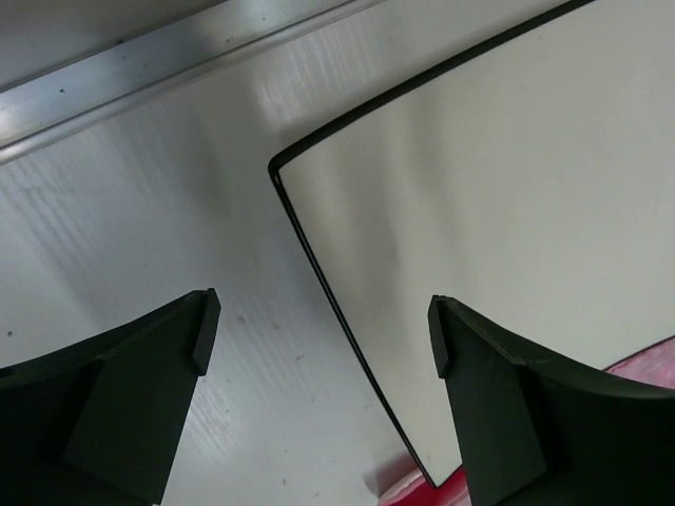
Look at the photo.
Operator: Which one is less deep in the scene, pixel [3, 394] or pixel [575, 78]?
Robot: Pixel [3, 394]
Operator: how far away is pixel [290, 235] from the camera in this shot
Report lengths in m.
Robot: Approx. 0.185 m
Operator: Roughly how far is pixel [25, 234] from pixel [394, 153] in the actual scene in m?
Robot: Approx. 0.151 m
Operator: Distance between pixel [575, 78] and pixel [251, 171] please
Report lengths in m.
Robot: Approx. 0.156 m
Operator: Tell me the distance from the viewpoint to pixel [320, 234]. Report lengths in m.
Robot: Approx. 0.188 m
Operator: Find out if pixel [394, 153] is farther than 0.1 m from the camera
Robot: Yes
